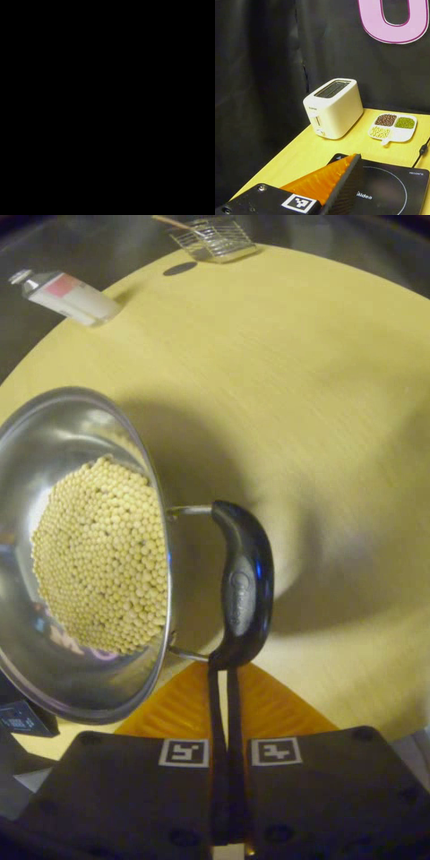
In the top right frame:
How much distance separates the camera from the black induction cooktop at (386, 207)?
approx. 0.341m
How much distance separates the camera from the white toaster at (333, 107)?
approx. 0.607m
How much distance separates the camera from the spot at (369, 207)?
approx. 0.357m
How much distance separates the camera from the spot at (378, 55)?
approx. 0.605m
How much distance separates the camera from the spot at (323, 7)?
approx. 0.647m
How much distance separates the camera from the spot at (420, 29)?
approx. 0.455m
